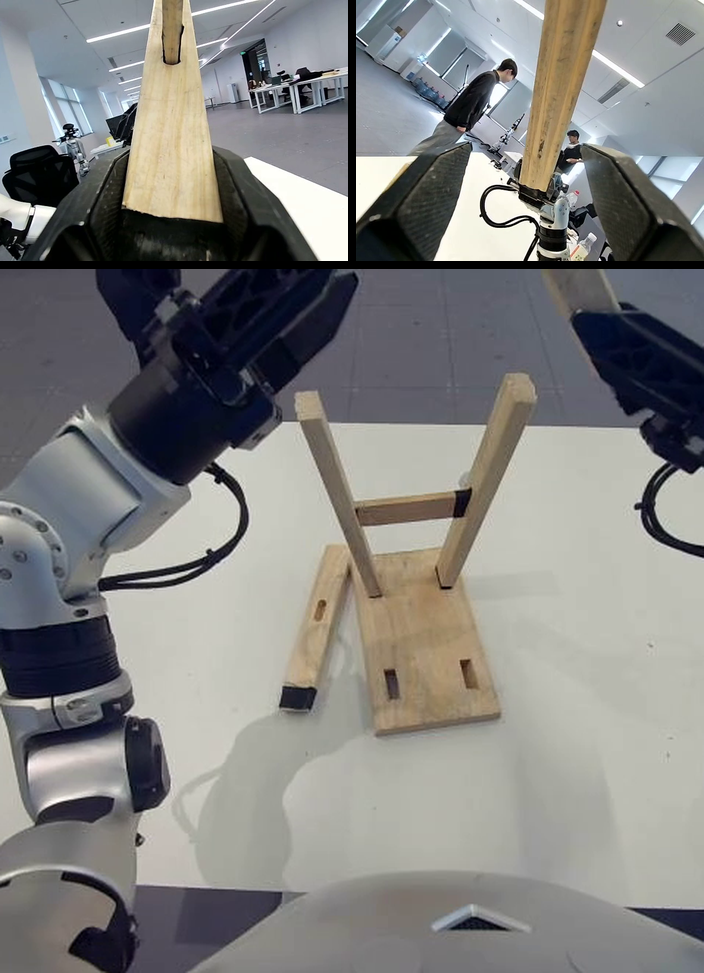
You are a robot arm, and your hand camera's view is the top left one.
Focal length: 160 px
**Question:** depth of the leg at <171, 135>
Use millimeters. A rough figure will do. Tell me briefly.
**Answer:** Depth: 85 mm.

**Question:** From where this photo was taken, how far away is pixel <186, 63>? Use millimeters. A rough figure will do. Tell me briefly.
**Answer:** It's about 105 mm away.

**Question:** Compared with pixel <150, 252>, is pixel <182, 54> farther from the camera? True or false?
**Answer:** True.

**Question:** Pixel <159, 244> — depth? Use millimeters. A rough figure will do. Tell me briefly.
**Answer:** Somewhere near 65 mm.

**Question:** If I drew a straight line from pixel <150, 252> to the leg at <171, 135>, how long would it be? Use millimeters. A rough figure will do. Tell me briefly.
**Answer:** Looks like 51 mm.

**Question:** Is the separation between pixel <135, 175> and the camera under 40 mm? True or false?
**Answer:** False.

